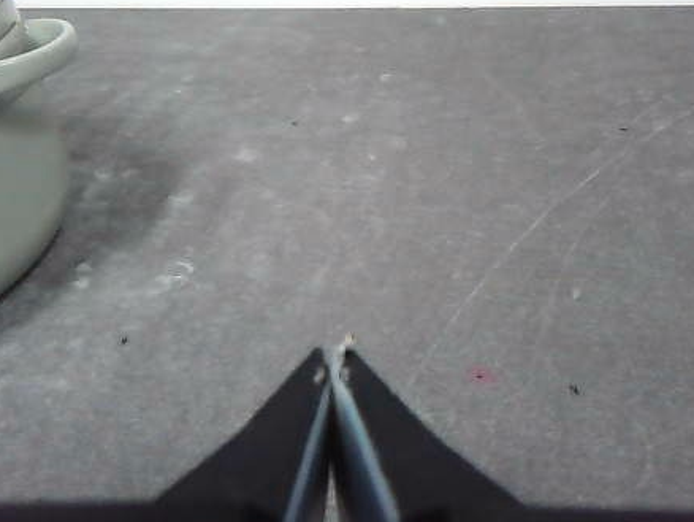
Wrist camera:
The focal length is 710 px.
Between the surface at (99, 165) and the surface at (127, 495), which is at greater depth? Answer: The surface at (99, 165) is farther.
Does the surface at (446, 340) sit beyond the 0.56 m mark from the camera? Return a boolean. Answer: False
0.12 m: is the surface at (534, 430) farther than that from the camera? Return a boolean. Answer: True
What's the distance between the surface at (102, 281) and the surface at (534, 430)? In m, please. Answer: The distance is about 0.221 m.
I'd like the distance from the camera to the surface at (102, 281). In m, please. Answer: I'd estimate 0.363 m.
